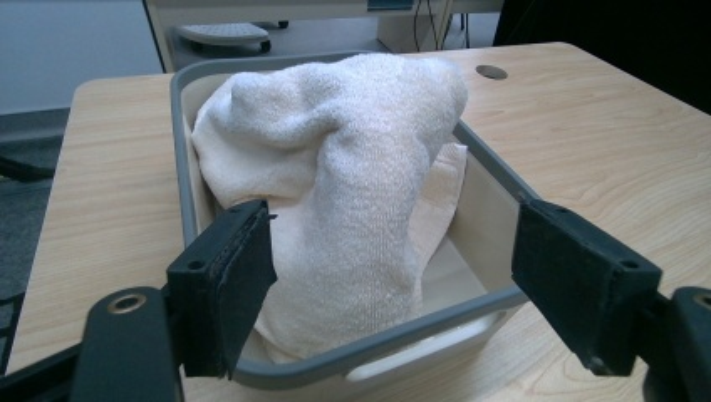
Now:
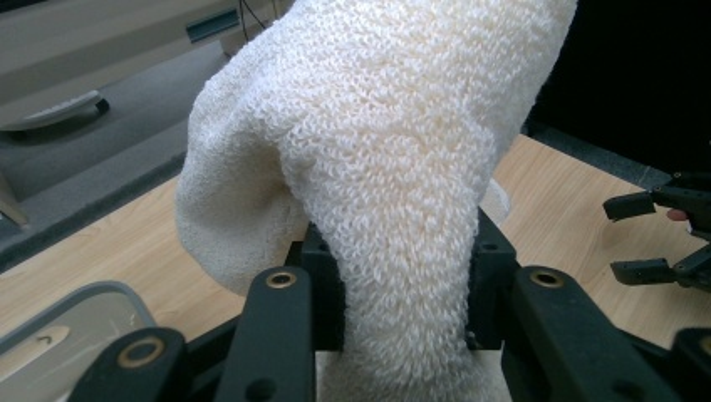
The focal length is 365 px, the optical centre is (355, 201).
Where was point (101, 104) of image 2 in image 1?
[265, 44]
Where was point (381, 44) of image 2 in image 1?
out of view
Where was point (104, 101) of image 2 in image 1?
[269, 42]
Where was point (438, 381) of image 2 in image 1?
out of view
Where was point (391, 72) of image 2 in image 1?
out of view
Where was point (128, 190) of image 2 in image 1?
hidden
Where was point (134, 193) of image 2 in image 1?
hidden
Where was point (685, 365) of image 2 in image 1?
on the gripper
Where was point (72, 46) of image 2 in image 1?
out of view
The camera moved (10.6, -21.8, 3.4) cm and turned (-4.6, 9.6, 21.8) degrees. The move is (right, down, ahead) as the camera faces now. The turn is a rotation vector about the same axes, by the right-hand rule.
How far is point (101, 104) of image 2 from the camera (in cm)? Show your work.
Match in image 1: (265, 44)
Lens distortion: small
Without the rotation = (265, 44) rotated by (4.6, -9.6, -21.8) degrees = (128, 58)
Parallax in y = 58 - 104 = -46 px
Pixels from centre = 58 - 201 = -143 px
Depth = (focal length × move down - pixels from centre × move ahead) / parallax = (365 × (-21.8) - (-143) × 3.4) / (-46) = (-7957 - (-486.2)) / (-46) = -7470.8 / (-46) = 162.4 cm
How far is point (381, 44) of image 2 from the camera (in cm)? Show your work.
Match in image 1: out of view, so can't triangulate
Estimated depth ≈ 8.1 cm
